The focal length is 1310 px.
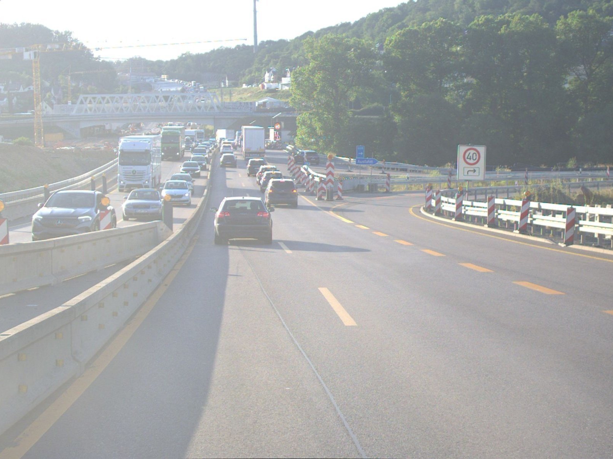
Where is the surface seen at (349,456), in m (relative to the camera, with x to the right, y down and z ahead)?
(0.26, 1.39, 8.08)

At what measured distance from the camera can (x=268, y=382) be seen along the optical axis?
36.7ft

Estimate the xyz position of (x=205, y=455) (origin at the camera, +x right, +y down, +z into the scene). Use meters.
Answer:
(-0.61, 1.37, 7.97)

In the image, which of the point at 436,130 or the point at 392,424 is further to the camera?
the point at 436,130

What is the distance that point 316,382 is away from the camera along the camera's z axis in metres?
11.2

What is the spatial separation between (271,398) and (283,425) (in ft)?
4.19

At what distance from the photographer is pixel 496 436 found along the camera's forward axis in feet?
28.2

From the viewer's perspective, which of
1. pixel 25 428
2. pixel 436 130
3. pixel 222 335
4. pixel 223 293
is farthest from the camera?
pixel 436 130

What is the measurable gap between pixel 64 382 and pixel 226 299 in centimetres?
1001

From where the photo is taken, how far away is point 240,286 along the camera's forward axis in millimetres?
22909

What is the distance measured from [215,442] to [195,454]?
1.26 ft

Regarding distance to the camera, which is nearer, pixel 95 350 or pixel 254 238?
pixel 95 350

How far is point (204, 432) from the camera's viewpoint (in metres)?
8.77

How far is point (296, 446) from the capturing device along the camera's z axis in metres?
8.28

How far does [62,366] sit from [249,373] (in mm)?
2046

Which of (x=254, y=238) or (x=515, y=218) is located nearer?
(x=254, y=238)

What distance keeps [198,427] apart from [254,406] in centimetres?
100

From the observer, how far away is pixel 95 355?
11.9 metres

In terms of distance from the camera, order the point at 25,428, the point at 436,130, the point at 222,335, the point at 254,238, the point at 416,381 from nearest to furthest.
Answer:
the point at 25,428 → the point at 416,381 → the point at 222,335 → the point at 254,238 → the point at 436,130

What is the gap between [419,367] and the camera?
40.0ft

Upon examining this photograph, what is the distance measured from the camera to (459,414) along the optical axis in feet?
31.6

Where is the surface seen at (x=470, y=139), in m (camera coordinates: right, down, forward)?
(7.43, -4.09, 59.70)

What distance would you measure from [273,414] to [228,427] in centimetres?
58
